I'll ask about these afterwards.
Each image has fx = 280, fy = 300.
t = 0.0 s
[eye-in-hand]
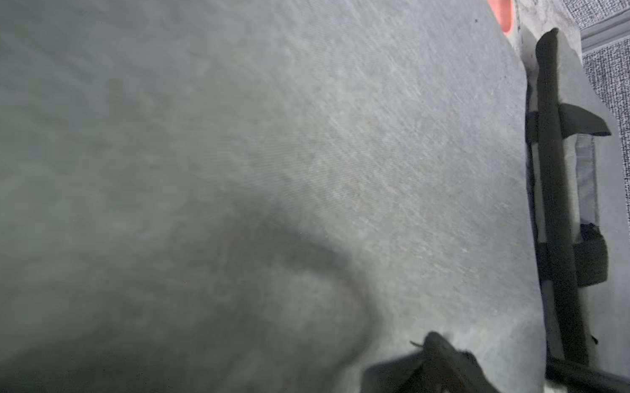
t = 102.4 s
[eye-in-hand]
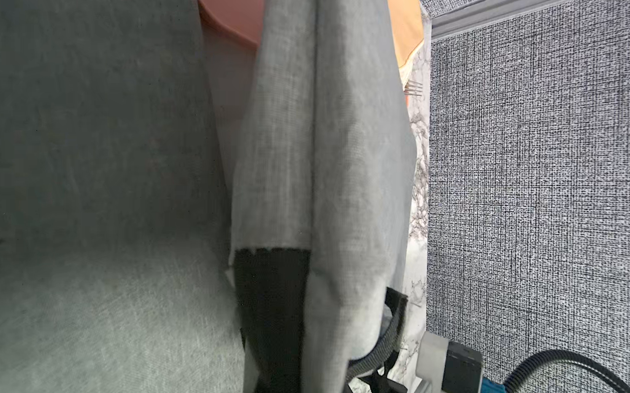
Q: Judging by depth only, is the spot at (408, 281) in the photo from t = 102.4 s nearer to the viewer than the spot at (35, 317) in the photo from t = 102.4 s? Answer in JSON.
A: {"value": false}
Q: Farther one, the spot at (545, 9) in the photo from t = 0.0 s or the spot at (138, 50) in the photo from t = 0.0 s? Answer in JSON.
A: {"value": "spot at (545, 9) in the photo from t = 0.0 s"}
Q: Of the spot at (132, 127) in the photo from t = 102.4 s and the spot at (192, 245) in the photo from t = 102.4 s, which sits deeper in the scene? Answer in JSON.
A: {"value": "spot at (192, 245) in the photo from t = 102.4 s"}
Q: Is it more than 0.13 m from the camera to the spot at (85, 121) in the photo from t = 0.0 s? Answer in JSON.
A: {"value": false}
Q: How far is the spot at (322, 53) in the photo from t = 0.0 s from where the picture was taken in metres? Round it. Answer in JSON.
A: {"value_m": 0.10}
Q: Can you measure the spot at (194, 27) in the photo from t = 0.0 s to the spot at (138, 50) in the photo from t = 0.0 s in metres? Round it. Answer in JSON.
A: {"value_m": 0.02}
